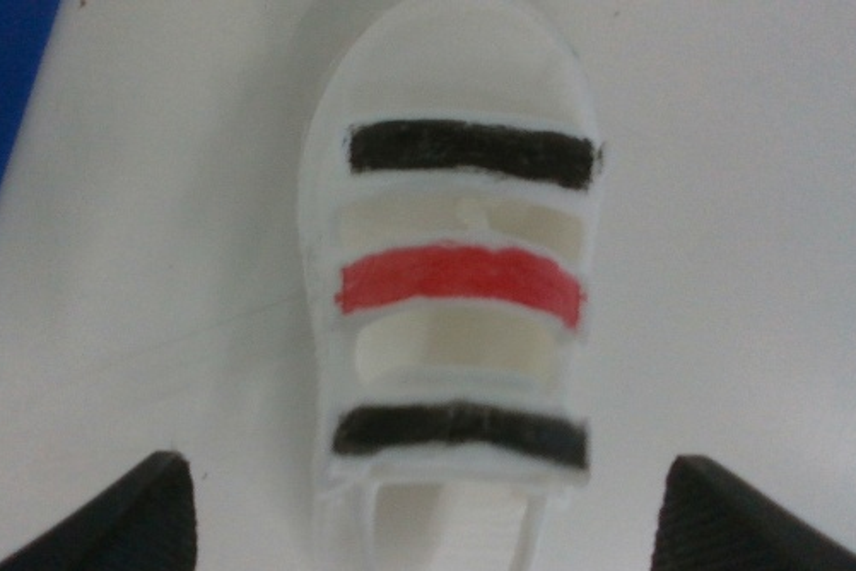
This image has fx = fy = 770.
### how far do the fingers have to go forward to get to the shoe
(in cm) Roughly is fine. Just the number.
2

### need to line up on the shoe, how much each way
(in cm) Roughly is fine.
right: 0, up: 4

